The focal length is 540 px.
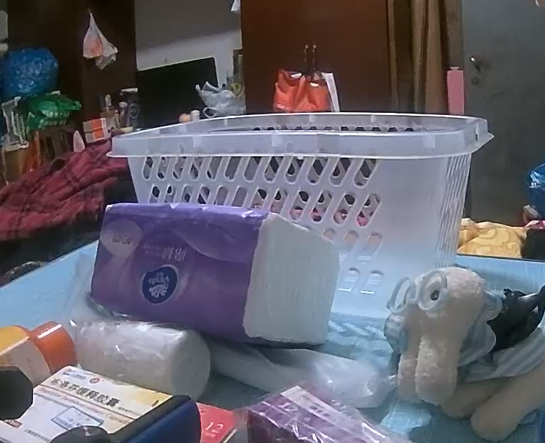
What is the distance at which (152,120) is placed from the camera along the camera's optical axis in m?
3.260

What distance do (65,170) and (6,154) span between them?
1.720 meters

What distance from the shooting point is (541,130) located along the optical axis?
8.126ft

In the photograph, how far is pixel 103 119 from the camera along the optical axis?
3.265 metres

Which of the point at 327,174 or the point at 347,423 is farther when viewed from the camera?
the point at 327,174

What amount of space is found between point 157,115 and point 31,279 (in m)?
2.853

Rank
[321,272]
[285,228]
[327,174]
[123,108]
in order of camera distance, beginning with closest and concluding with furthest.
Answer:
1. [285,228]
2. [321,272]
3. [327,174]
4. [123,108]

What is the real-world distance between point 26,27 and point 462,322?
3.839 meters

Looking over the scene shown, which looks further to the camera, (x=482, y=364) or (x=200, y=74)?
(x=200, y=74)

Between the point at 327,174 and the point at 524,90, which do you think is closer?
the point at 327,174

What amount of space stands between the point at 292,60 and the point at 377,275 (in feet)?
7.919

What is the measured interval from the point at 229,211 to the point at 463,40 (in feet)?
8.585

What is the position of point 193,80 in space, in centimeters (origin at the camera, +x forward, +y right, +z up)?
(309.9, -48.6, 82.8)

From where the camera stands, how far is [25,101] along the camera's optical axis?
3.003m

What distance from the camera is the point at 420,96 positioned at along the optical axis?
8.780 ft

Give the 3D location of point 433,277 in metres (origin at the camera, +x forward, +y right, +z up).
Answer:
(0.233, 0.072, -0.025)

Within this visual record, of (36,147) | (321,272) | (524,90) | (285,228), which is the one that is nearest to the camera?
(285,228)

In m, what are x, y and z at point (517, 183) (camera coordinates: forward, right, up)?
(2.577, 1.251, 0.215)

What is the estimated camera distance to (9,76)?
2966 millimetres

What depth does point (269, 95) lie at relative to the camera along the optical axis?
2.709m

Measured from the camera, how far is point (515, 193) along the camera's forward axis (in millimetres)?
2591

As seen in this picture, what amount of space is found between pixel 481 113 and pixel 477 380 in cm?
261.4

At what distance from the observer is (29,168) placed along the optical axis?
2991 millimetres
